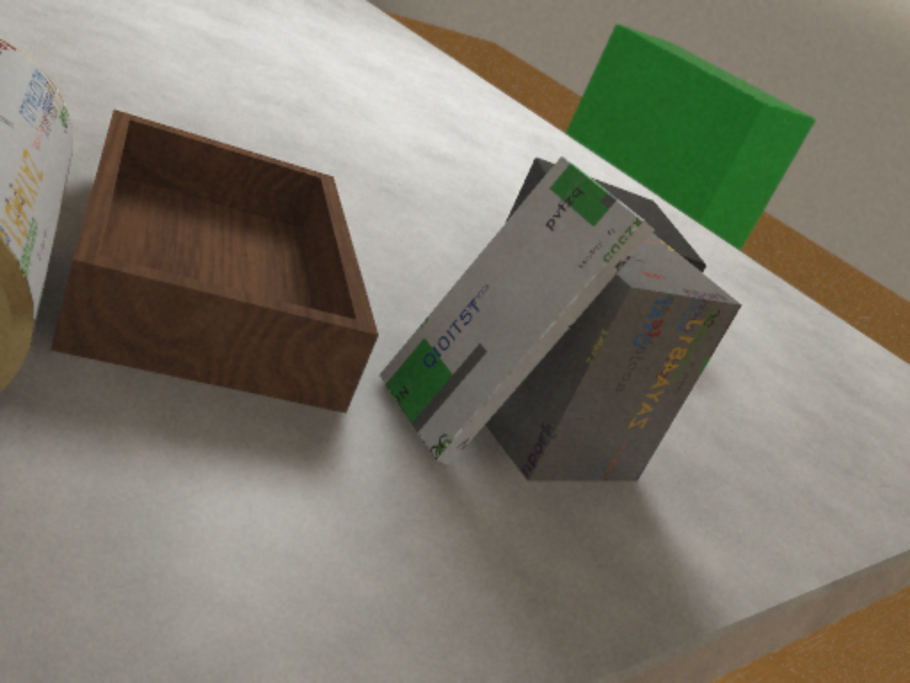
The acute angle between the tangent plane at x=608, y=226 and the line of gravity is 20 deg.
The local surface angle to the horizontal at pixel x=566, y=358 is 90 deg.
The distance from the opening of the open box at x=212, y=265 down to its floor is 2.4 cm.
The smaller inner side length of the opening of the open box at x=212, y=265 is 7.8 cm.
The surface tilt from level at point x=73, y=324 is 90 deg.
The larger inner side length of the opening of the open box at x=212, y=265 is 12.1 cm.
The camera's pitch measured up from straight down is 66 deg.
